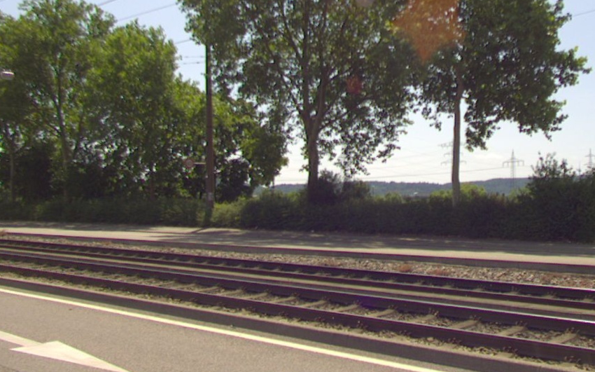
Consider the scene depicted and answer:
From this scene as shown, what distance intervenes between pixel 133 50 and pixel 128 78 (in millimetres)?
3868

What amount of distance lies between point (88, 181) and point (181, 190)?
21.6 feet

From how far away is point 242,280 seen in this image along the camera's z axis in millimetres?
13236

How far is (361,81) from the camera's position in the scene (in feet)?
108

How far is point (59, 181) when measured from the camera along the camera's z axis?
52345 millimetres

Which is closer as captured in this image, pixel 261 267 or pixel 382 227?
pixel 261 267

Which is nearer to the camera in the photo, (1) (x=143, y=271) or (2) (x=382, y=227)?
(1) (x=143, y=271)

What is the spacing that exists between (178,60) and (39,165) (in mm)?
20032

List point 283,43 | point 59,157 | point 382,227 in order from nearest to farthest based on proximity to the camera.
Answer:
1. point 382,227
2. point 283,43
3. point 59,157

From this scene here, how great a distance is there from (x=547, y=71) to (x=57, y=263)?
21.5 metres

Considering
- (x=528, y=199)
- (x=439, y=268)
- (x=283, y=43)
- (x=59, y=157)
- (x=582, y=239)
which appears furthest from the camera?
(x=59, y=157)

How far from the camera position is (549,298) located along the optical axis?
11.1 meters

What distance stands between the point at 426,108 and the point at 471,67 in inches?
155

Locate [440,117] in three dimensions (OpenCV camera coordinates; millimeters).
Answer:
(7250, -3355, 34754)

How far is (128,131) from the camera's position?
46276 mm

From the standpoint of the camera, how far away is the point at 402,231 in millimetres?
30833

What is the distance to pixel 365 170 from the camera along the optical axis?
1500 inches

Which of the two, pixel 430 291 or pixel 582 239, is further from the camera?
pixel 582 239

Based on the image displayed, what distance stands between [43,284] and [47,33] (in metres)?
40.7

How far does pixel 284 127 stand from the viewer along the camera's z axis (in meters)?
37.7

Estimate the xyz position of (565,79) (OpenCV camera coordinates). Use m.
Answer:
(11.50, -4.44, 29.09)

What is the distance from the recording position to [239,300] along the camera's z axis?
1136 cm

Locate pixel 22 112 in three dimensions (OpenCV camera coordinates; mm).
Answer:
(-18224, -4796, 48321)
